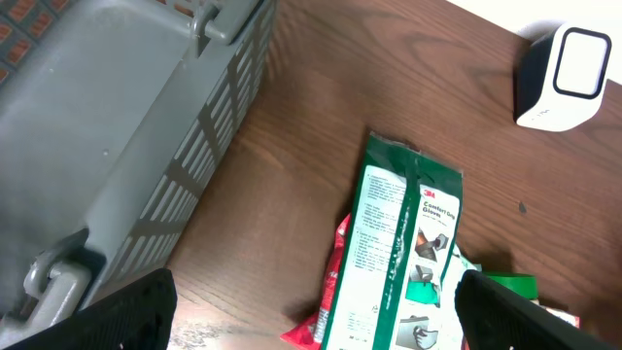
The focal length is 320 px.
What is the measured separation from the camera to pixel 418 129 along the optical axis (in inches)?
16.96

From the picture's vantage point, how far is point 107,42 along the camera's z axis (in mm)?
360

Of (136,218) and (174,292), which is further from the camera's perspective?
(136,218)

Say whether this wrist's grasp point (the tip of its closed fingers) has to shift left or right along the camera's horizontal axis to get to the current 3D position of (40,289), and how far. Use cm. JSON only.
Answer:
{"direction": "left", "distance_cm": 13.0}

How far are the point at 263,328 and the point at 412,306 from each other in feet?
0.545

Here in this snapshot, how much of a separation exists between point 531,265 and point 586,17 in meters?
0.341

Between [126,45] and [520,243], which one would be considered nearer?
[126,45]

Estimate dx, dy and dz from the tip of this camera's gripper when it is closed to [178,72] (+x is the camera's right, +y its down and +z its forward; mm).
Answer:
(-77, -93, 85)

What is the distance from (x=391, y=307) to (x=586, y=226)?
33.0 centimetres

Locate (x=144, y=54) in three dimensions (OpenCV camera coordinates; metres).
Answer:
(-0.197, -0.141, 0.365)

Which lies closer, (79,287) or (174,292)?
(174,292)

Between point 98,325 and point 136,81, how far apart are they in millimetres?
358

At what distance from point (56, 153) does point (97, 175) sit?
0.156 feet

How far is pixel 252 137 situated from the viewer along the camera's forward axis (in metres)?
0.394

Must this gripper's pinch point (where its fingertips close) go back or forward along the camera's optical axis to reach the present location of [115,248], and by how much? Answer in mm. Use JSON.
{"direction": "forward", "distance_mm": 66}

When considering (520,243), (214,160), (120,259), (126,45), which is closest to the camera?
(120,259)

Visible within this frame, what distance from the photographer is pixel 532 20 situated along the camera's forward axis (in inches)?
18.17

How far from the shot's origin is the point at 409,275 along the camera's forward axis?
13.50 inches

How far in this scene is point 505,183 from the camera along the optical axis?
0.436 meters

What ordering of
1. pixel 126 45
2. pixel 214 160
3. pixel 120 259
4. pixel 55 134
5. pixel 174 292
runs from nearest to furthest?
pixel 174 292
pixel 120 259
pixel 214 160
pixel 55 134
pixel 126 45

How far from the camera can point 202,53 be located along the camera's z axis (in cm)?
18.6

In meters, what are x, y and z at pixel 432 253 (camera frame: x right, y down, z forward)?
(0.135, 0.088, 0.356)

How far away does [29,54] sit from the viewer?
12.95 inches

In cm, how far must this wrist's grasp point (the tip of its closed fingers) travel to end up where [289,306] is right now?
29.3

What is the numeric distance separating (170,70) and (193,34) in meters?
0.226

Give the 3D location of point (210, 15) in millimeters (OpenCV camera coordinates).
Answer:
(-58, -91, 177)

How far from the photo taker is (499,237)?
41.8 centimetres
